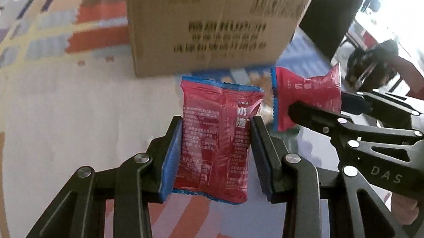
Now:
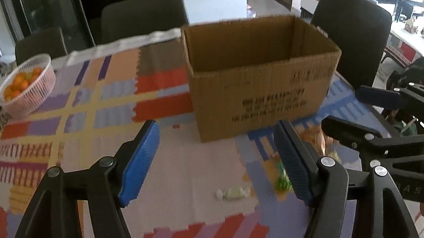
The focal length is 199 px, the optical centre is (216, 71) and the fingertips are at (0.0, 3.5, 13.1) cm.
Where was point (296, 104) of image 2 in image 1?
[254, 44]
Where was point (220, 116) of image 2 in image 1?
[159, 41]
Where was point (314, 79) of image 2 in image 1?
[279, 16]
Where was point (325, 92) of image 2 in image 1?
[289, 39]
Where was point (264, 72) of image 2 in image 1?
out of view
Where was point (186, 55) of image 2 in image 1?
out of view
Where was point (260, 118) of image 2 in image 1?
[209, 53]
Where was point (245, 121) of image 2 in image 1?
[190, 53]
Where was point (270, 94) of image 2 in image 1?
[225, 21]
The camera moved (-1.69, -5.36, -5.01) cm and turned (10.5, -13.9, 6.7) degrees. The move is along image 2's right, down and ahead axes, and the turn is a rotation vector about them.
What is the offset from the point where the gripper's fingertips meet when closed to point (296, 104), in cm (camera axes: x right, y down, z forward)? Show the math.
In image 1: (254, 44)
Lens distortion: too large to triangulate
Depth by eye ≈ 30.6 cm
Right of the camera ≈ 13.3 cm
Down from the camera ≈ 5.5 cm
From the fingertips = (right, down, depth) − fingertips = (13.3, 5.5, 30.6) − (0.0, 3.5, 13.1) = (13.3, 2.0, 17.5) cm
Between the fingers? no
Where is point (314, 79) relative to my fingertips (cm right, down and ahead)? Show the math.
In image 1: (279, 16)
Lens distortion: too large to triangulate
Depth by eye ≈ 27.7 cm
Right of the camera ≈ 14.9 cm
Down from the camera ≈ 1.3 cm
From the fingertips = (right, down, depth) − fingertips = (14.9, 1.3, 27.7) − (0.0, 3.5, 13.1) = (14.9, -2.2, 14.6) cm
Between the fingers? no
